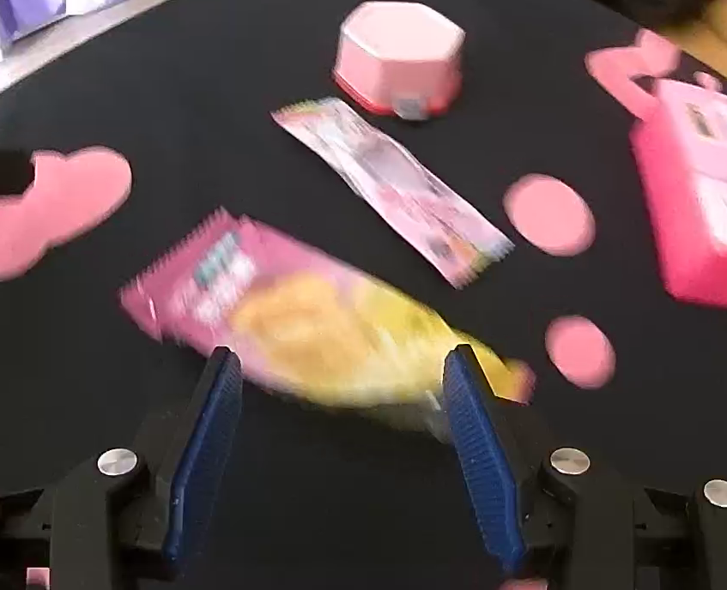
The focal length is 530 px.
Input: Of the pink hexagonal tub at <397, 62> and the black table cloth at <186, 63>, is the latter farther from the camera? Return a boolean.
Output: true
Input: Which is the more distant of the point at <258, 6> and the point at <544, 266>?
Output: the point at <258, 6>
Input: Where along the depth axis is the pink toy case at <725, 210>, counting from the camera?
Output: 0.186 meters
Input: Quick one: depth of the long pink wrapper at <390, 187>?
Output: 0.224 meters
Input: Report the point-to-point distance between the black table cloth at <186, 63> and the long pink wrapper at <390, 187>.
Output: 0.154 meters
